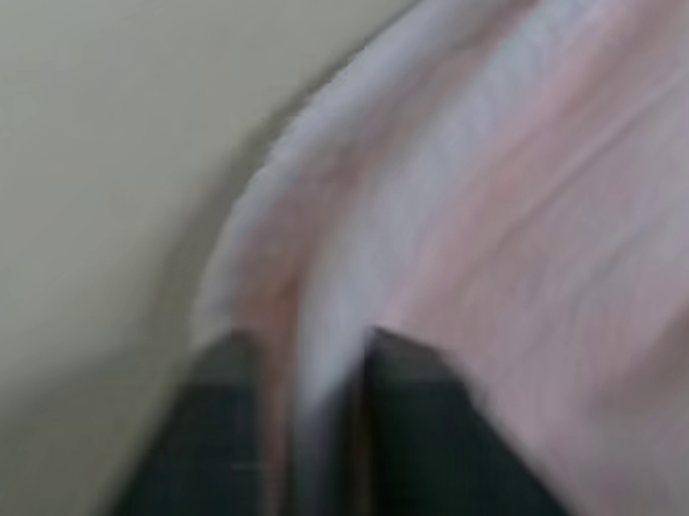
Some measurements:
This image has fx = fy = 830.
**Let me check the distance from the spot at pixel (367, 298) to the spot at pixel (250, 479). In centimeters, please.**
3.6 cm

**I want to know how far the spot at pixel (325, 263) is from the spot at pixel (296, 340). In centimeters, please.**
1.6 cm

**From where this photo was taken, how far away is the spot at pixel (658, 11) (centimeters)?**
15.6 cm

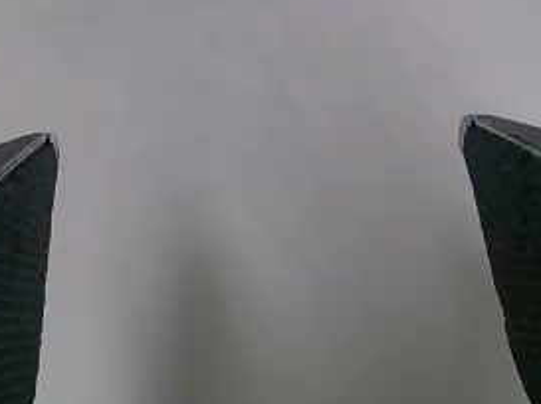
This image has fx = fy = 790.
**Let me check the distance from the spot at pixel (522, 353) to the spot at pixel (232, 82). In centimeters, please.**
11.4 cm

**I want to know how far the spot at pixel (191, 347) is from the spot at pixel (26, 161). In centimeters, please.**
7.7 cm

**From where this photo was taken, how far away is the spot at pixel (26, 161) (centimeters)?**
8.5 cm

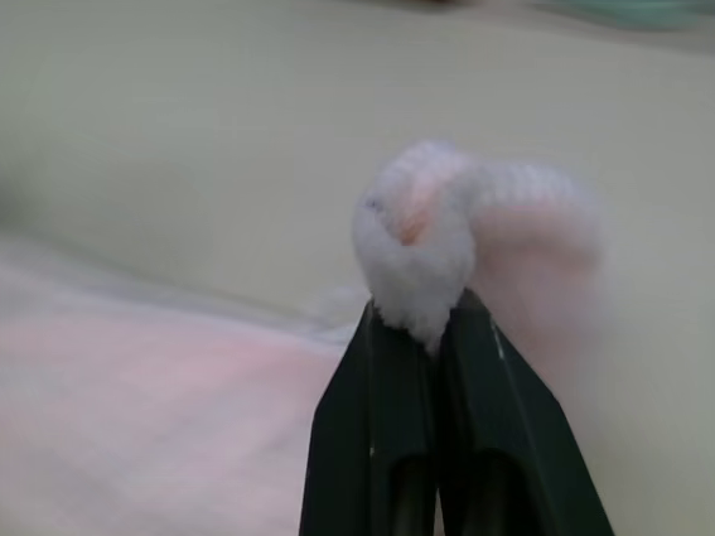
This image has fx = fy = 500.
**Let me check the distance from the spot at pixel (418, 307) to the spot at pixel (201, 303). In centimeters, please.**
21.0 cm

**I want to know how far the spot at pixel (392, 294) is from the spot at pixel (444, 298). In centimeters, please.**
0.8 cm

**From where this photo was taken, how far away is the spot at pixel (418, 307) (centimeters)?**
7.0 cm

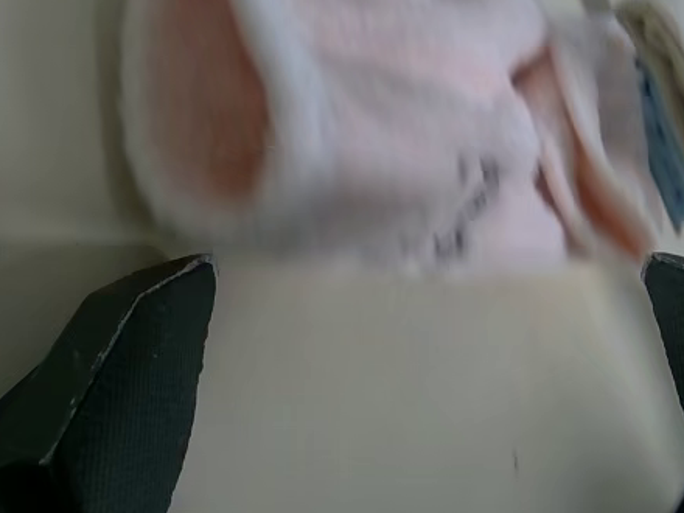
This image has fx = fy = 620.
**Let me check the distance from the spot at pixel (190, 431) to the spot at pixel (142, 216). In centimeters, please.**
3.2 cm

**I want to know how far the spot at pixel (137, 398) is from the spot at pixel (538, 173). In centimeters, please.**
16.4 cm

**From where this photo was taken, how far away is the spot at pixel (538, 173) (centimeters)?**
20.2 cm

